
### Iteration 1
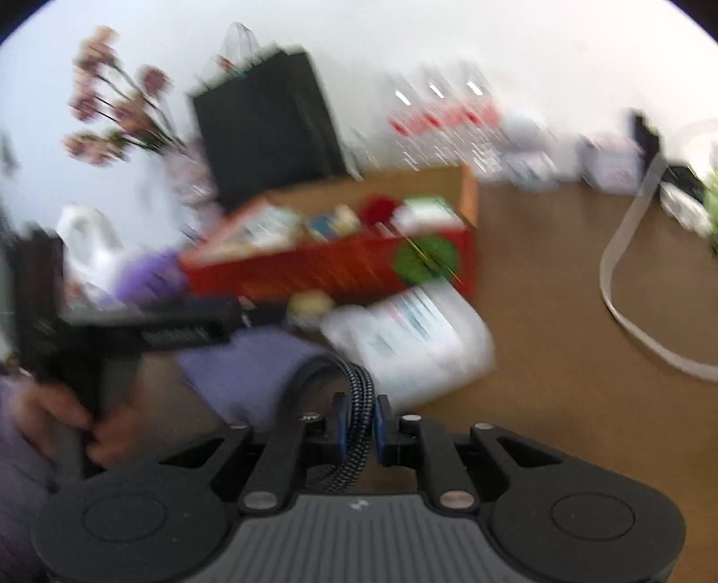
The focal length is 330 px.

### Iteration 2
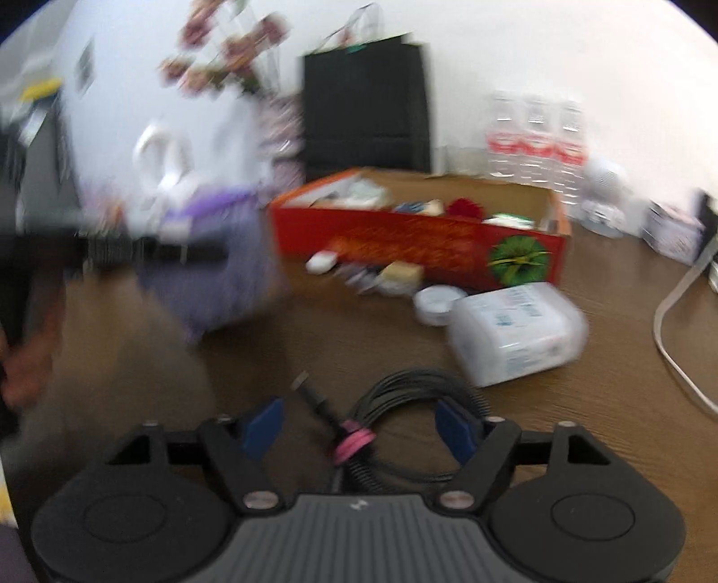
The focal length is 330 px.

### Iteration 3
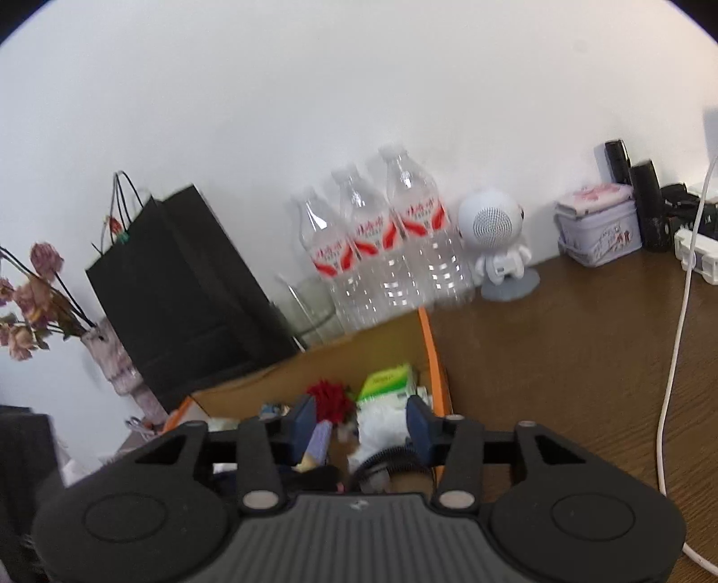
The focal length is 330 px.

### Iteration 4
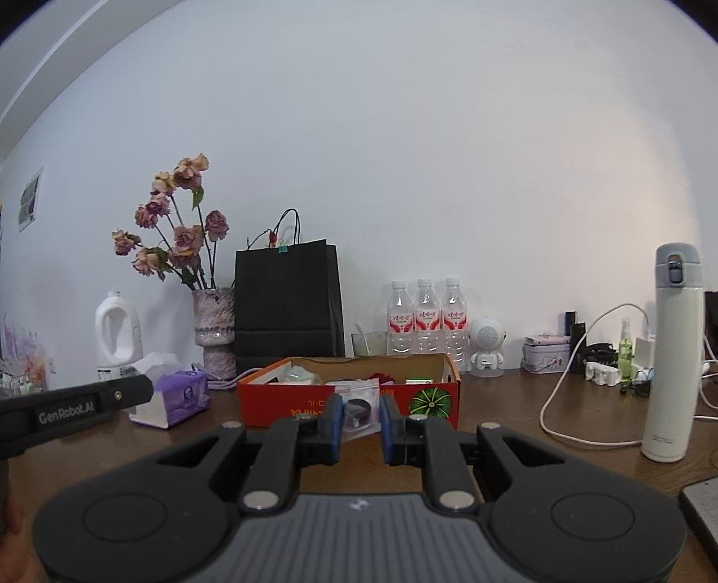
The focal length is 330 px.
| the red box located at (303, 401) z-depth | 18 inches |
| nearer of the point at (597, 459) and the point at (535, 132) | the point at (597, 459) |
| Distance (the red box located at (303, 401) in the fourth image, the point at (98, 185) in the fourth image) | 55 inches |
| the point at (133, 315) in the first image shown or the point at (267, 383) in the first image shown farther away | the point at (267, 383) in the first image shown |
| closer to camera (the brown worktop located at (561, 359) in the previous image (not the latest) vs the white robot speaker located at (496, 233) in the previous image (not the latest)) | the brown worktop |
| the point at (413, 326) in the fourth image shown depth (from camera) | 30 inches |
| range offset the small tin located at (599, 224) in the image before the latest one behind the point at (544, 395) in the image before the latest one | 3 inches |
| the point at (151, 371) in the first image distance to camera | 13 inches |
